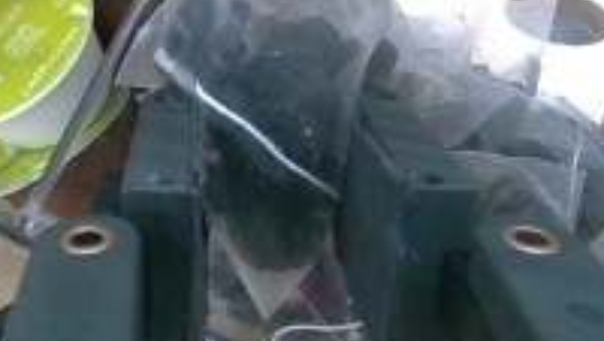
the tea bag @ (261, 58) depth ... 3.6 inches.
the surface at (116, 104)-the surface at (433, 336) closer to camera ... The surface at (433, 336).
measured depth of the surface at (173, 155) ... 3.1 inches.
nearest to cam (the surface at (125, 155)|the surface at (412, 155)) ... The surface at (412, 155).
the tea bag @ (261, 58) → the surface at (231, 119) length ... 0.4 inches.
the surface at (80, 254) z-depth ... 2.7 inches.
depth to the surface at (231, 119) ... 3.6 inches.
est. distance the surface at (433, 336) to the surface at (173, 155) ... 1.5 inches.
